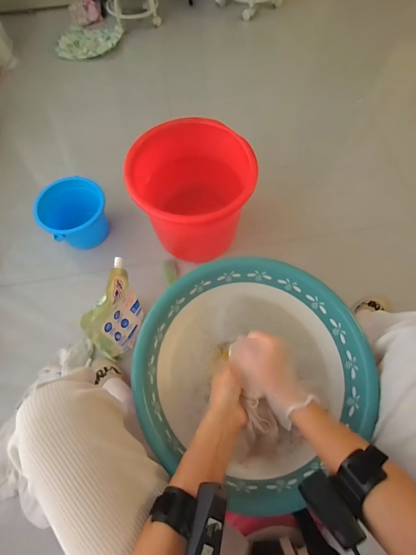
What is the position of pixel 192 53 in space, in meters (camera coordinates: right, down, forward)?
(-0.088, -1.306, 1.744)

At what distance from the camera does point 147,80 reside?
68.93 inches

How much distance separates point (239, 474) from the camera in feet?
1.500

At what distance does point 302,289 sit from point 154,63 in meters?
1.777

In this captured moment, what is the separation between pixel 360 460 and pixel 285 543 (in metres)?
0.199

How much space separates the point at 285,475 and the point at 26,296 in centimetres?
98.2

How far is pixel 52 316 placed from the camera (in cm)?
105.6

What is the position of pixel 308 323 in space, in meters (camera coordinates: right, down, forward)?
(0.190, 0.087, 0.568)

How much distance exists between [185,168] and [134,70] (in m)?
1.251

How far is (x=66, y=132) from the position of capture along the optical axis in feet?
5.512

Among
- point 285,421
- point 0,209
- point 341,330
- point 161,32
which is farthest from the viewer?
point 161,32

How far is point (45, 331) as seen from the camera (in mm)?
1025

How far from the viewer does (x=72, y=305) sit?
1.109 metres

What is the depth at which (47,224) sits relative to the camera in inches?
35.31

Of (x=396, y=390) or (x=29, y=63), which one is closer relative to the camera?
(x=396, y=390)

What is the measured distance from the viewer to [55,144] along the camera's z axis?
5.461ft

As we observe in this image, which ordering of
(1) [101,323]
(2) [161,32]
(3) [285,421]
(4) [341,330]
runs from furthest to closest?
(2) [161,32] → (1) [101,323] → (4) [341,330] → (3) [285,421]

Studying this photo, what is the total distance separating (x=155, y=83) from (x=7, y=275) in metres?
1.412

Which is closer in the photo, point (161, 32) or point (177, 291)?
point (177, 291)

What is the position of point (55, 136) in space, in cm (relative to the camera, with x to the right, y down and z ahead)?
(-84.6, -78.3, 165.9)

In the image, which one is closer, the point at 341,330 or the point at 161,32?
the point at 341,330

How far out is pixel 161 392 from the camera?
534mm

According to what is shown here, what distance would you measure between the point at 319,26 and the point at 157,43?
97.1 centimetres
